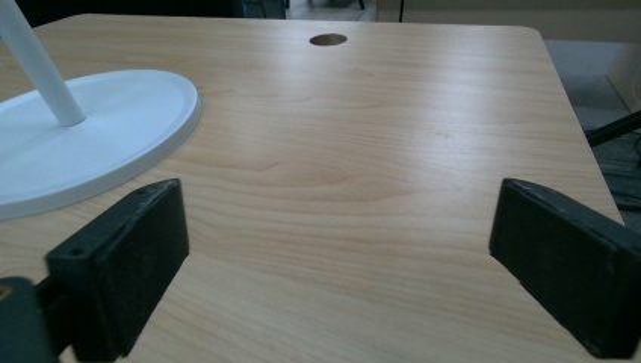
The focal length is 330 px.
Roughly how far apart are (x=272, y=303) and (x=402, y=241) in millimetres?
73

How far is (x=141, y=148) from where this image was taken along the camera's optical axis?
23.9 cm

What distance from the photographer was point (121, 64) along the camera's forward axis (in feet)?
1.328

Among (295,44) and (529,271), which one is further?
(295,44)

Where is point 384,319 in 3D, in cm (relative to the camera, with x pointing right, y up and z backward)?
(2.8, -6.0, -14.2)

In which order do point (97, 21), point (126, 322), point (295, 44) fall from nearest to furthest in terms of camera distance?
point (126, 322), point (295, 44), point (97, 21)

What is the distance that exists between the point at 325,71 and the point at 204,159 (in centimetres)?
17.2

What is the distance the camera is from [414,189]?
0.660 ft

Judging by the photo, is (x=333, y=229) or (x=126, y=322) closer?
(x=126, y=322)

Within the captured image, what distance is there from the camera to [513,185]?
3.39 inches

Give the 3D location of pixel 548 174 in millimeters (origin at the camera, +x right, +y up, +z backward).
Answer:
(142, 4, -203)

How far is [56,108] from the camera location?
10.25 inches

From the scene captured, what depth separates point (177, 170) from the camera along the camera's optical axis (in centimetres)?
23.3

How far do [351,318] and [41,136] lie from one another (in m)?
0.281

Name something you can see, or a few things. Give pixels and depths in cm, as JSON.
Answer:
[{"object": "white pole", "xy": [43, 68], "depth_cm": 24.3}]

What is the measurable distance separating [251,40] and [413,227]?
0.373 metres

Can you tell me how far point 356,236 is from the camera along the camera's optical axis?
6.95 inches

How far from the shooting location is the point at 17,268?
17.5cm
